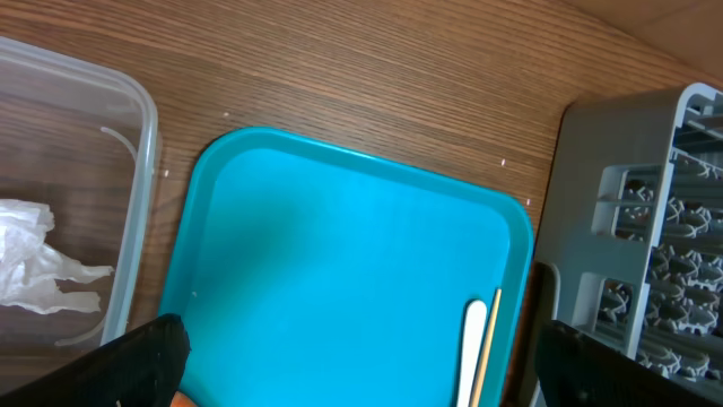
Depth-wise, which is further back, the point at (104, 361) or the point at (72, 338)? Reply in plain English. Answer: Seen from the camera, of the point at (104, 361) and the point at (72, 338) the further one is the point at (72, 338).
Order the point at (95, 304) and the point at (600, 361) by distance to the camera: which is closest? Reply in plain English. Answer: In the depth comparison of the point at (95, 304) and the point at (600, 361), the closer one is the point at (600, 361).
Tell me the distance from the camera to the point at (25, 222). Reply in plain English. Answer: The z-distance from the camera to the point at (25, 222) is 200 millimeters.
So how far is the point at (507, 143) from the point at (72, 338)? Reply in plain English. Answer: The distance from the point at (507, 143) to the point at (72, 338) is 381 millimeters.
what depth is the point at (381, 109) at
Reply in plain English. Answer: In this image, the depth of the point at (381, 109) is roughly 309 millimeters.
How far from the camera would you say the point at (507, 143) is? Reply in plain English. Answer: The point at (507, 143) appears at a camera distance of 354 millimeters.
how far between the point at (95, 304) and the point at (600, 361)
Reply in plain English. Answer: The actual distance between the point at (95, 304) and the point at (600, 361) is close to 269 millimeters.
